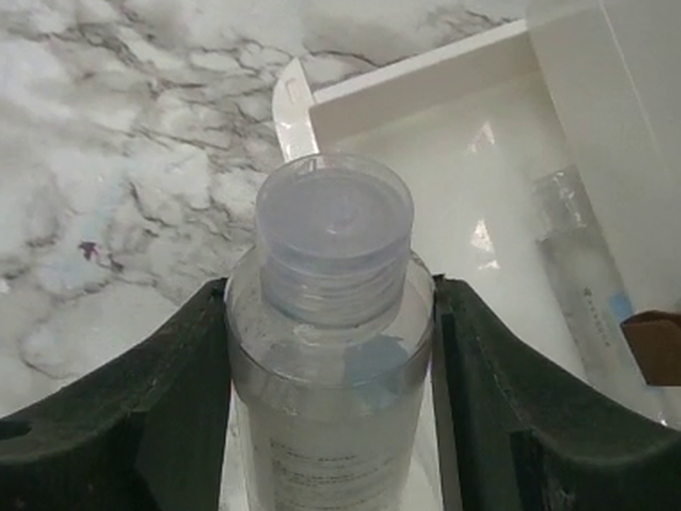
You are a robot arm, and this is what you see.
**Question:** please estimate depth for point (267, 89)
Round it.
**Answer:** 0.34 m

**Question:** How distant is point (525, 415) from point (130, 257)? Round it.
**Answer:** 0.29 m

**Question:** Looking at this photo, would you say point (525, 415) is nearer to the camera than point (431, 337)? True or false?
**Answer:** true

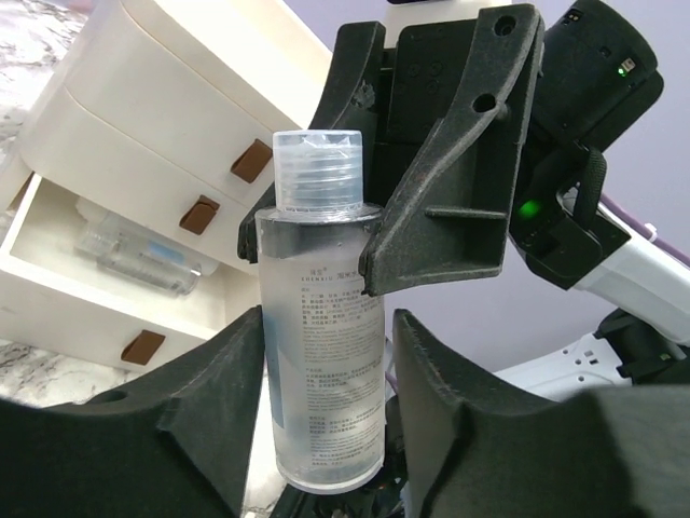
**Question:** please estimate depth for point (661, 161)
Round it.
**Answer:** 0.57 m

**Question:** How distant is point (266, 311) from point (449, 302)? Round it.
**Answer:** 0.68 m

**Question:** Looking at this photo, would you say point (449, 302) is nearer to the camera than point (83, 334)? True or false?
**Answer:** false

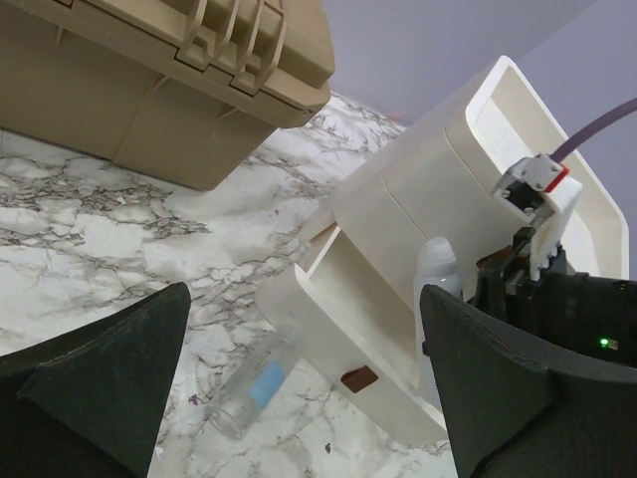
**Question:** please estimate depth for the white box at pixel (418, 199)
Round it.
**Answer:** 0.38 m

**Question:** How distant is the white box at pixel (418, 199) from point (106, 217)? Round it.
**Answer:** 0.29 m

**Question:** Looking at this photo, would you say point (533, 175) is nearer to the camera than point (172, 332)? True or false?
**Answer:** false

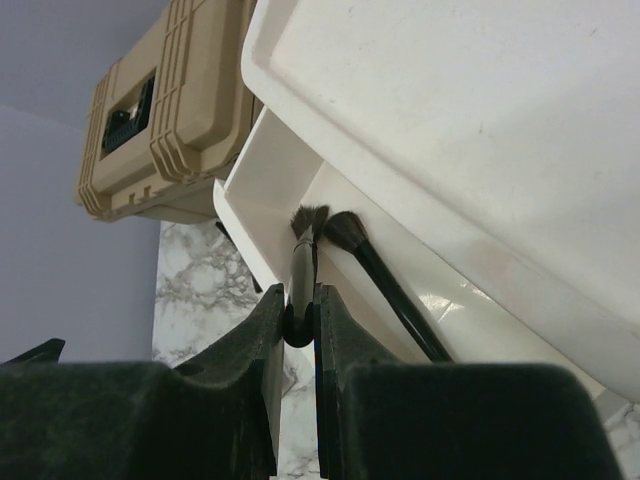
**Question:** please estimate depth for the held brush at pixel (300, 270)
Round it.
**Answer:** 0.15 m

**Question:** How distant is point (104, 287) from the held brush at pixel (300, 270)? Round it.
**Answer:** 0.82 m

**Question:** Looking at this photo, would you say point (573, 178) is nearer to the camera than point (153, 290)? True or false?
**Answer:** true

